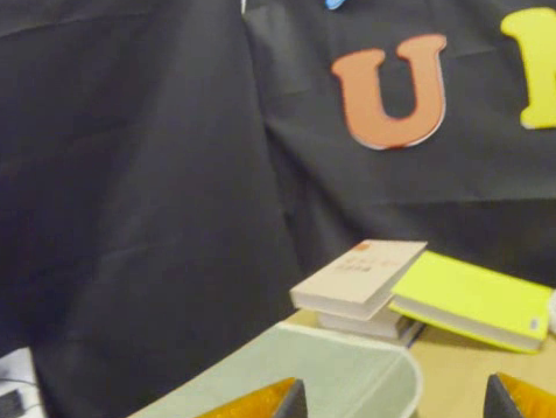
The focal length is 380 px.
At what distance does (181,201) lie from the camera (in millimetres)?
1027

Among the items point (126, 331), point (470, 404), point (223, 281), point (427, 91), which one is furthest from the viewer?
point (223, 281)

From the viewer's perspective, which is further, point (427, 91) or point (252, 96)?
point (252, 96)

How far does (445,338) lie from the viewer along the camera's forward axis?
53.3cm

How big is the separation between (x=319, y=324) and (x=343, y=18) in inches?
36.07

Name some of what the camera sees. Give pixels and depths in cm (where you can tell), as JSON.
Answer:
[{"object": "yellow book", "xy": [474, 299], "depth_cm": 49.3}, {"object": "storage box", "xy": [321, 404]}]

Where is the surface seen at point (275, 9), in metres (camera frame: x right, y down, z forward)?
(-0.066, -0.743, 1.085)

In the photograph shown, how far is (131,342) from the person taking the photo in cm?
92.6

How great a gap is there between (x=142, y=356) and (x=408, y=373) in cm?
85.4

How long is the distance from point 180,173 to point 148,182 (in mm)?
96

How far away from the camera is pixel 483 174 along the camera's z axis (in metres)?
0.739

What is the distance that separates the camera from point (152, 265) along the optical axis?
979mm

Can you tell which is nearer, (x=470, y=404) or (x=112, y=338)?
(x=470, y=404)

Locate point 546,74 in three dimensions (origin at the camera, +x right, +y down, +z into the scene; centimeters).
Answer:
(52.1, -33.9, 58.3)

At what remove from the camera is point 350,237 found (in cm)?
106.9

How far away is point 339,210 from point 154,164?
549 mm

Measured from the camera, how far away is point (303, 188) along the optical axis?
1146 mm

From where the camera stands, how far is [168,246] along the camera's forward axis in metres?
1.003
